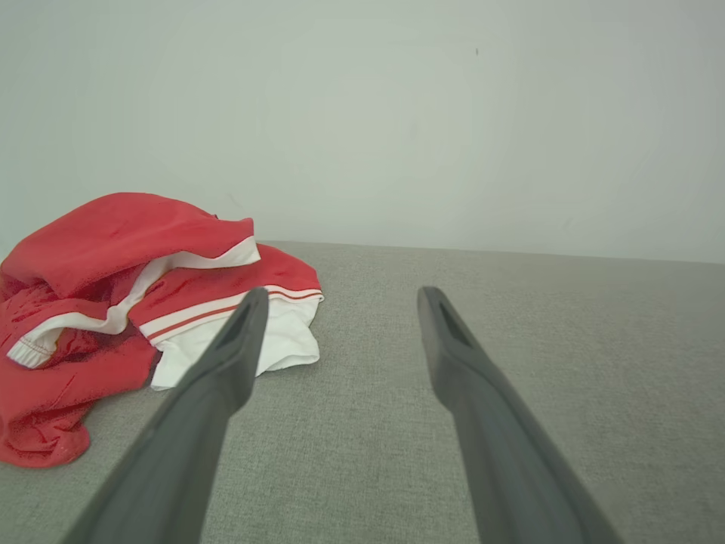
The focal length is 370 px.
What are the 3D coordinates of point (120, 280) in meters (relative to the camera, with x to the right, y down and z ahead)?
(-0.191, 0.007, 0.275)

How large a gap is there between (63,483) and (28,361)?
8.7cm

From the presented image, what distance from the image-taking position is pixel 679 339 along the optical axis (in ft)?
1.032

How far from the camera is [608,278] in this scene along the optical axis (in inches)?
16.41

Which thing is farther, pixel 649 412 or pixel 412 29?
pixel 412 29

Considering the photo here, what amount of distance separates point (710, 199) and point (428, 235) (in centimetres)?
44.4

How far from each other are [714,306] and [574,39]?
401 mm

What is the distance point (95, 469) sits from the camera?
0.208 m

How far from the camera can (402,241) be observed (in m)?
0.674

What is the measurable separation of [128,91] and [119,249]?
504 mm

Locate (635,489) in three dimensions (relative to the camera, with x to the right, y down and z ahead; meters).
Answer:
(0.153, 0.122, 0.203)

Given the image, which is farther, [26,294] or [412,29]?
[412,29]

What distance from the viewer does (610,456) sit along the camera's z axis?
22.0 centimetres

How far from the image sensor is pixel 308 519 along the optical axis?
0.620 feet

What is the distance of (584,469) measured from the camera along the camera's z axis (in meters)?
0.212

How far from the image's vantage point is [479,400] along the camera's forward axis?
7.6 cm

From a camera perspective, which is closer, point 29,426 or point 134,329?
point 29,426
